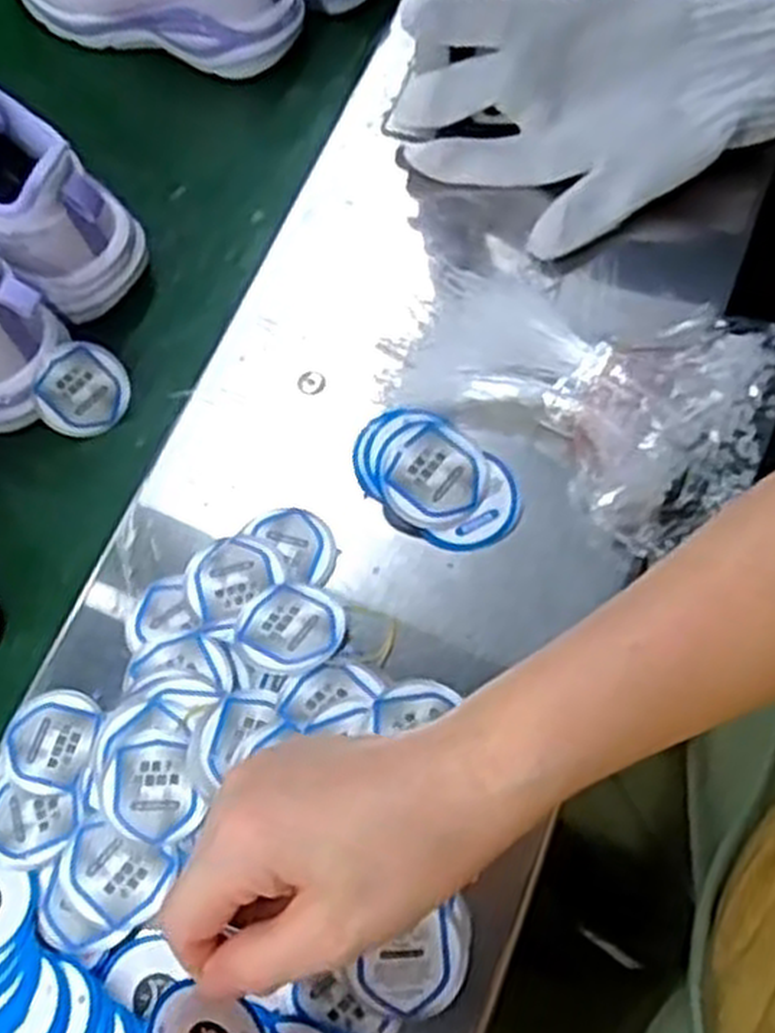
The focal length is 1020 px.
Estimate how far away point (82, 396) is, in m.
0.528
